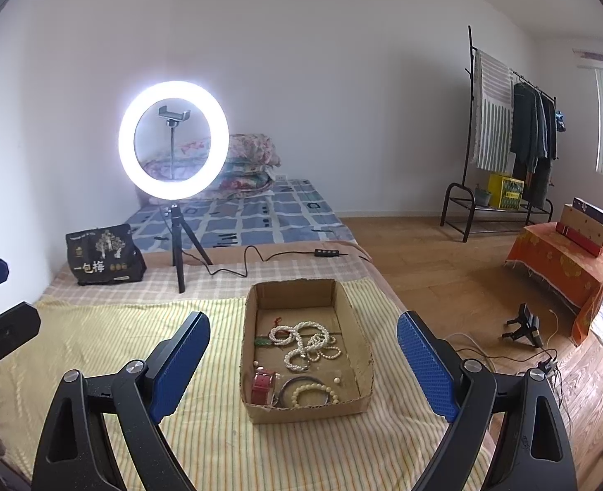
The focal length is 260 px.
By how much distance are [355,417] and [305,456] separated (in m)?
0.090

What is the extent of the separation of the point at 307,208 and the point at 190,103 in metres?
0.802

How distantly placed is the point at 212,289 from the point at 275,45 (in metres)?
1.648

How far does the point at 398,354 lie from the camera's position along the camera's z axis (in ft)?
1.269

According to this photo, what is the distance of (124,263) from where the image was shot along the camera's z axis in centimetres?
53.7

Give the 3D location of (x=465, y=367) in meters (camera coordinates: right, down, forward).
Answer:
(0.054, 0.040, 0.064)

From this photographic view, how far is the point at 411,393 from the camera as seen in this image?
31.4 centimetres

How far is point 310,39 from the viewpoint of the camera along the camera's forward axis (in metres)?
1.337

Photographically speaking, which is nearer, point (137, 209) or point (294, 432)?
point (294, 432)

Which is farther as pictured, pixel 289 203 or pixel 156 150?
pixel 156 150

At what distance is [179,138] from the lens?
1.451 metres

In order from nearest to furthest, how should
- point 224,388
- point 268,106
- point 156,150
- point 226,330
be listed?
point 224,388
point 226,330
point 156,150
point 268,106

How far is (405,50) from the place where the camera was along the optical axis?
1.405 metres

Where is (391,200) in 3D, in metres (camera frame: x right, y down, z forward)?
(0.724, -0.365, 1.948)

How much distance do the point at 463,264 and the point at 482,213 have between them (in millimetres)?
966

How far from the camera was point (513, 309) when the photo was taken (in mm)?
891

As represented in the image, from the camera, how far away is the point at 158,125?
133.7 centimetres

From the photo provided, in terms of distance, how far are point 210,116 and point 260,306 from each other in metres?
0.391

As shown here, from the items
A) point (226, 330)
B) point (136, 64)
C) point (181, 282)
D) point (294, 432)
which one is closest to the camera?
point (294, 432)

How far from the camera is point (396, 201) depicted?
195.8 cm

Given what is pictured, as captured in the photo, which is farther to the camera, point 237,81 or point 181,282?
point 237,81

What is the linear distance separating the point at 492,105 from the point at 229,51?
1923 millimetres

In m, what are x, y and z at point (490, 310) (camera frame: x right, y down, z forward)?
(0.878, 0.304, 0.919)
